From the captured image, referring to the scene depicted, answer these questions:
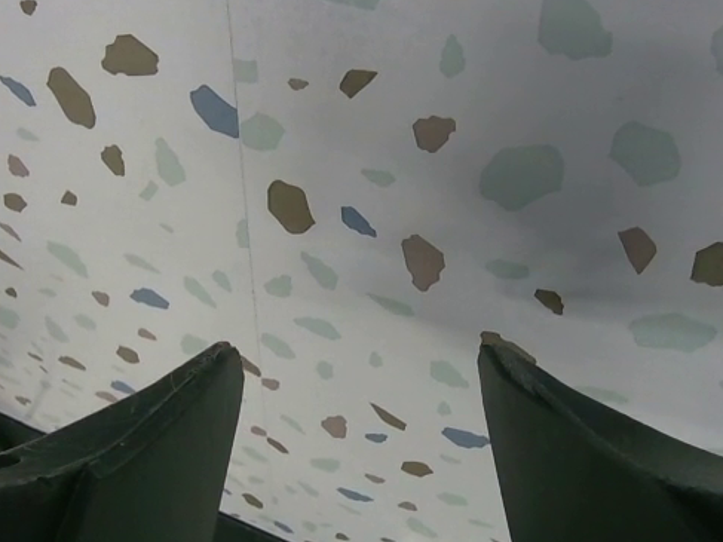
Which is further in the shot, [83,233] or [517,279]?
[83,233]

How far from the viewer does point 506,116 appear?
0.124 m

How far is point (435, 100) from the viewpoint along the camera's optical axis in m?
0.127

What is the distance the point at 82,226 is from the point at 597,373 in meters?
0.184

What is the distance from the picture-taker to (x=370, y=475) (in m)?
0.274

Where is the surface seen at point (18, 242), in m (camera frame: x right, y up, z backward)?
(-0.143, 0.012, -0.243)

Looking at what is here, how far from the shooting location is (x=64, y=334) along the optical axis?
29.2 cm

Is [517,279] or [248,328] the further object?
[248,328]

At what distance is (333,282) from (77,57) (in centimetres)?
9.5

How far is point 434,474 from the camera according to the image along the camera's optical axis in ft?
0.819

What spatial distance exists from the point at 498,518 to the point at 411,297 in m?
0.139

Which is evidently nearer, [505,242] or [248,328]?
[505,242]

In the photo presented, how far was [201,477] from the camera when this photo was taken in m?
0.113

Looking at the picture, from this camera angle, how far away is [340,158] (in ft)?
0.486

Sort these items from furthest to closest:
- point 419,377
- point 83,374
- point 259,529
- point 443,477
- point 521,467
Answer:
point 259,529 → point 83,374 → point 443,477 → point 419,377 → point 521,467

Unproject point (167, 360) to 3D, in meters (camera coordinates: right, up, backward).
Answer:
(-0.089, -0.041, -0.267)

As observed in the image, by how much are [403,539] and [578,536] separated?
25.9 cm

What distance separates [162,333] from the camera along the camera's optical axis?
0.251 meters

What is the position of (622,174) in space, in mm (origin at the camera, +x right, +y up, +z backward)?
(55, 20, -123)

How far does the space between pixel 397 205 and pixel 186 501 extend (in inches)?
3.39

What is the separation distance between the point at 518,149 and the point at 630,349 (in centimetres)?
6.8

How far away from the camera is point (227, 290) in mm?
209

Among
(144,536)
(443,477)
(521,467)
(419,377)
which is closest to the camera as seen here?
(144,536)
